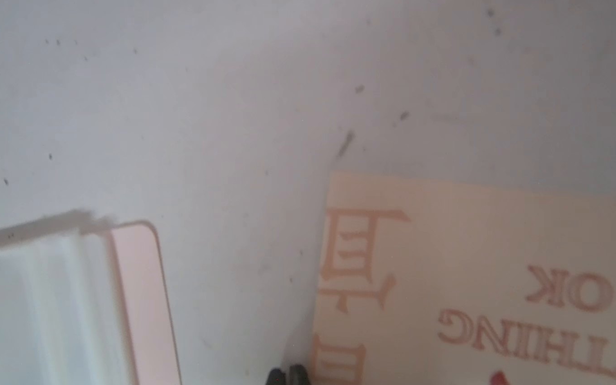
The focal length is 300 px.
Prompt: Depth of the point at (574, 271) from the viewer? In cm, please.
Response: The point at (574, 271) is at a depth of 8.5 centimeters.

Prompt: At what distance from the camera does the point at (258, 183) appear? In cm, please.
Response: Relative to the camera, the point at (258, 183) sits at a depth of 10.0 centimeters.

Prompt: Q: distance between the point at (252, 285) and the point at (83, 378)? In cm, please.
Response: Measured point to point, the point at (252, 285) and the point at (83, 378) are 8.0 centimeters apart.

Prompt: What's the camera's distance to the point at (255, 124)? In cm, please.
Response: Measured from the camera, the point at (255, 124) is 10.0 centimeters away.

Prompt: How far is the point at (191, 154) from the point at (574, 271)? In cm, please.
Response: The segment joining the point at (191, 154) and the point at (574, 271) has a length of 11.7 centimeters.

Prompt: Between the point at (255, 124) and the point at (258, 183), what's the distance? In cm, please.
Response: Taking depth into account, the point at (255, 124) and the point at (258, 183) are 1.8 centimeters apart.

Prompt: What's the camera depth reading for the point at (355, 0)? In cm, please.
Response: Relative to the camera, the point at (355, 0) sits at a depth of 9.4 centimeters.

